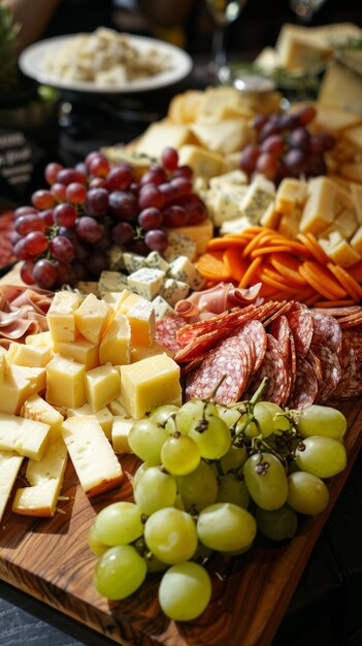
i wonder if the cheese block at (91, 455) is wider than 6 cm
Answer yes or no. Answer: No.
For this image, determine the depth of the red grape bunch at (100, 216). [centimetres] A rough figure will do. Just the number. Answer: 69
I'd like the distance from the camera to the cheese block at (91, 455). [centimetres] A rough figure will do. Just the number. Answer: 55
